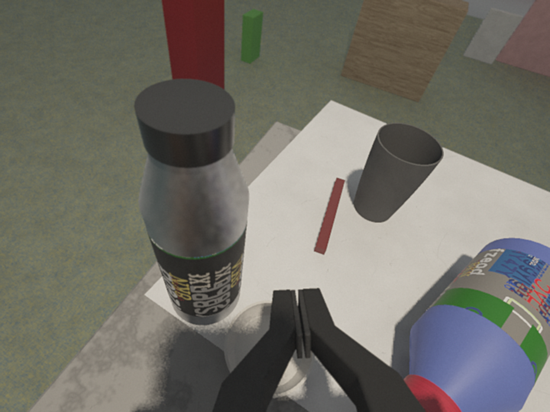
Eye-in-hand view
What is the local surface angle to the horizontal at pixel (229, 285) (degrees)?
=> 90
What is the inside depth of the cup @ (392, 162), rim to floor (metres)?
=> 0.07
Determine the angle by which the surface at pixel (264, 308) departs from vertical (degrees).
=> 28
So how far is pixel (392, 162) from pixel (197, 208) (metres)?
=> 0.15
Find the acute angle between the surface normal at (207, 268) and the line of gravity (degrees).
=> 90
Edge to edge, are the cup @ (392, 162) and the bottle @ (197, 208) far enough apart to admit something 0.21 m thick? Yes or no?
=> no
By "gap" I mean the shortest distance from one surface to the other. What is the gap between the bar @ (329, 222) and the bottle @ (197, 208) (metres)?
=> 0.06
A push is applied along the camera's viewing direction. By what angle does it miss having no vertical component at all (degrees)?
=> 50
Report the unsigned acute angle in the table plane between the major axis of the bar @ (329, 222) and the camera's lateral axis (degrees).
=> 71
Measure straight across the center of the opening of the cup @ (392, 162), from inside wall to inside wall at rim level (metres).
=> 0.04
